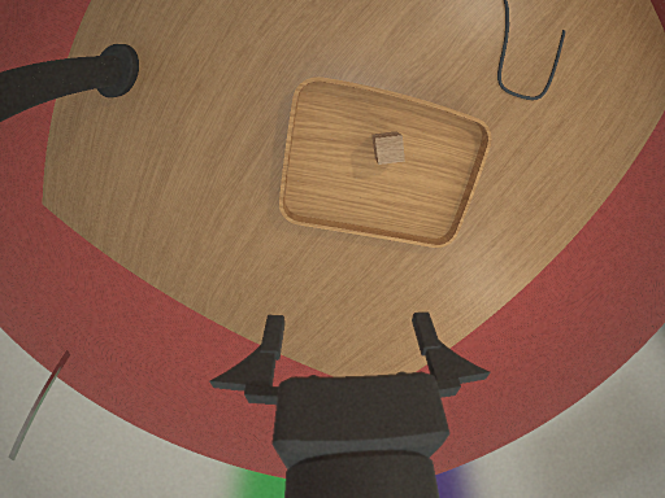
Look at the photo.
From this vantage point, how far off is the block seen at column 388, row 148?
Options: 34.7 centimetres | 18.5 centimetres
34.7 centimetres

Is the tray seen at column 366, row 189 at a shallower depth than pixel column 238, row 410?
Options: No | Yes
Yes

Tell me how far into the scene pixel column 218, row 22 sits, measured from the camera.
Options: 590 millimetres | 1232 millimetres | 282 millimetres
282 millimetres

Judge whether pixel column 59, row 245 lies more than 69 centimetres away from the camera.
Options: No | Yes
Yes

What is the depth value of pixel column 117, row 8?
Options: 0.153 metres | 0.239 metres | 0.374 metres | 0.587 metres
0.239 metres

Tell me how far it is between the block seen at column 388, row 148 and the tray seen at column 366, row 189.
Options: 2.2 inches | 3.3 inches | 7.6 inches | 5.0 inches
3.3 inches

